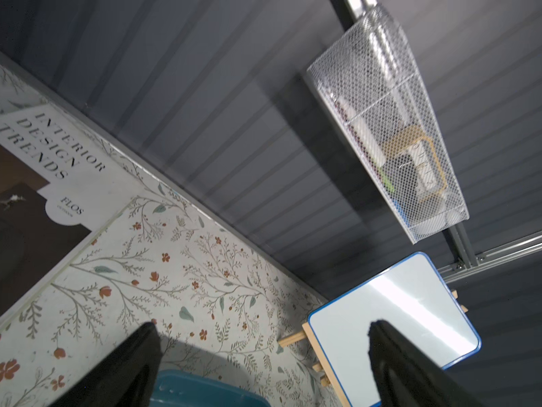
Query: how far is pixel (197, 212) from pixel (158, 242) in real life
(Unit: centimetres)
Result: 13.1 cm
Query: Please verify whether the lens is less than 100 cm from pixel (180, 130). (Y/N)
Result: Y
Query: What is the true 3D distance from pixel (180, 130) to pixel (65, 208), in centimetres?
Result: 24.0 cm
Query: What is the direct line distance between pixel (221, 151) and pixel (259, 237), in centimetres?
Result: 26.9 cm
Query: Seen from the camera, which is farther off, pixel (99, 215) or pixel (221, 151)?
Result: pixel (221, 151)
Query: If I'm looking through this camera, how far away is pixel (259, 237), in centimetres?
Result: 65.1 cm
